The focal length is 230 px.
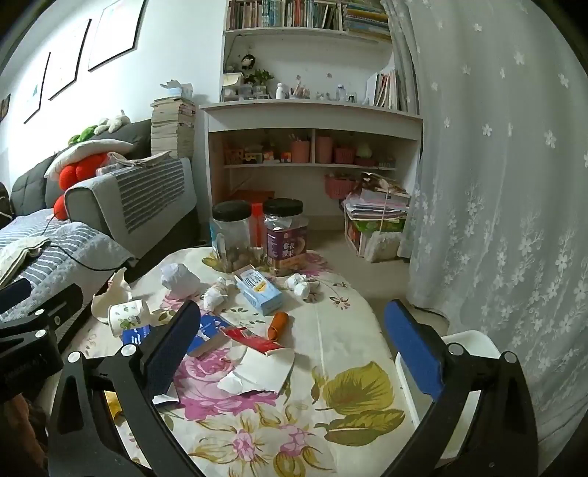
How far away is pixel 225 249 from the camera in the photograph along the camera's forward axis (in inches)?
20.19

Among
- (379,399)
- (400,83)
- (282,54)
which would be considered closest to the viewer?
(379,399)

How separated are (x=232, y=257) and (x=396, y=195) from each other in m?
0.856

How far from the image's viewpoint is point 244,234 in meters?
0.519

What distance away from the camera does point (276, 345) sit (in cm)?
31.6

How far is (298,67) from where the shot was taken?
1.091 meters

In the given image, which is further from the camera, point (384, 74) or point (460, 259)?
point (384, 74)

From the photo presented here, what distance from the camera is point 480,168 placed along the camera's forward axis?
1.553 feet

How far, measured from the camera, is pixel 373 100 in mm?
1042

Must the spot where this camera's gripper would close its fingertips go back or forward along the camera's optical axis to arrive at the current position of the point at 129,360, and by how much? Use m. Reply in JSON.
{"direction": "back", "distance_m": 0.073}

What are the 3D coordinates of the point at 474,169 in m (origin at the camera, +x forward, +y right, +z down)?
(0.489, 0.535, -0.208)

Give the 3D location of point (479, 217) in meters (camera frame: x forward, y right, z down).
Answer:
(0.520, 0.565, -0.067)

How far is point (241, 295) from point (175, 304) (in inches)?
5.95

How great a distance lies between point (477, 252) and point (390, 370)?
1.673 ft

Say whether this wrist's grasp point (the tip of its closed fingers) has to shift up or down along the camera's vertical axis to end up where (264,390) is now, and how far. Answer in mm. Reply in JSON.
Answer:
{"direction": "down", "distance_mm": 178}

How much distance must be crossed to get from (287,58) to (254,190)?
2.907 feet

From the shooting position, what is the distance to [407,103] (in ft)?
3.115

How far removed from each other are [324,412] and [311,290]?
0.282 meters

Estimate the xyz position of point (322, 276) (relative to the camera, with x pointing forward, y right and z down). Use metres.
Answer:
(0.540, 0.069, 0.090)

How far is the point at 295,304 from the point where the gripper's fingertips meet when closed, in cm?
33.5

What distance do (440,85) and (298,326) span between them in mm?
823

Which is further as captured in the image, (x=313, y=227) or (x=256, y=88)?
(x=313, y=227)

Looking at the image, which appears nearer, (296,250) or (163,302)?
(163,302)

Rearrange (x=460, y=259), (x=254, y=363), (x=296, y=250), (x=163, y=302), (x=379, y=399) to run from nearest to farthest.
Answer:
(x=379, y=399) < (x=254, y=363) < (x=163, y=302) < (x=296, y=250) < (x=460, y=259)

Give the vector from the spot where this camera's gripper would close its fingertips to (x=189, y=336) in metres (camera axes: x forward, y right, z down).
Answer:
(-0.037, -0.051, 0.009)

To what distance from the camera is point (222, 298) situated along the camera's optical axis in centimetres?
43.3

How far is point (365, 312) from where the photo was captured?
42.2 centimetres
